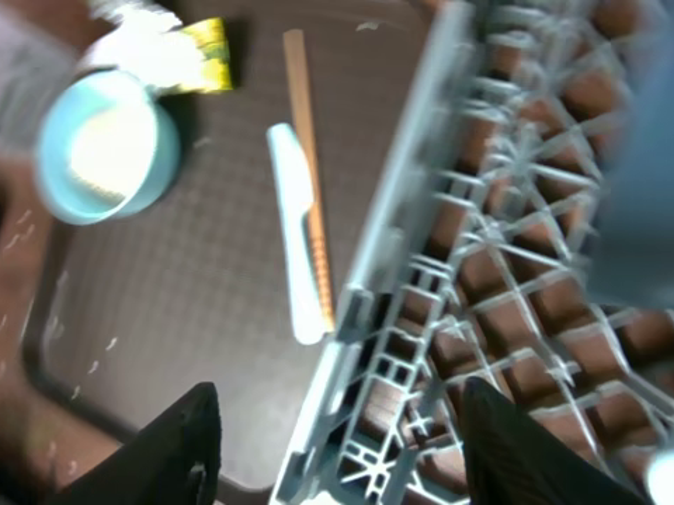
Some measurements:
How far forward is the light blue bowl at [106, 90], measured from the fingertips along where the gripper points?
A) 325 mm
B) 151 mm

A) 325 mm

Horizontal alignment with the light blue bowl at [106, 90] requires moving which way, left or right?
A) right
B) left

B) left

Up or down, and how much, to bring the fingers in line with the light blue bowl at [106, 90] in the wrist camera picture?
A) 36 mm up
B) 36 mm down

A) 36 mm up

